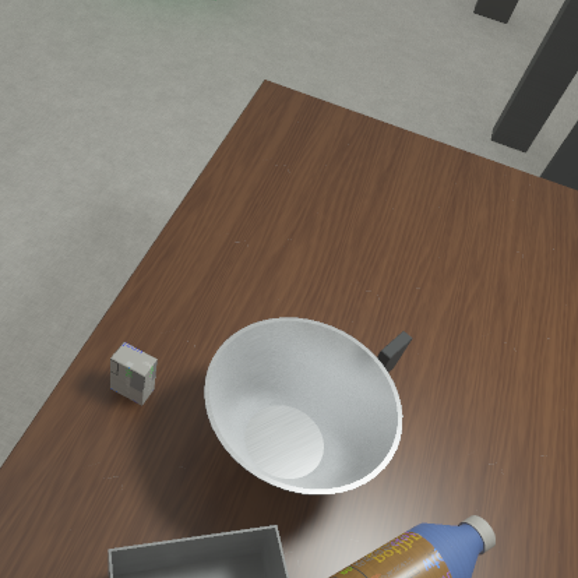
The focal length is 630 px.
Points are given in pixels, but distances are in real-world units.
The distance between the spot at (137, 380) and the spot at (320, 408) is 17.7 cm.
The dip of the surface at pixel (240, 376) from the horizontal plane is 62 deg.
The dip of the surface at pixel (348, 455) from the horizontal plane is 61 deg.
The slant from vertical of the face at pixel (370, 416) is 28 deg.
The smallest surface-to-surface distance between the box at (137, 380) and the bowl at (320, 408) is 6.1 cm.
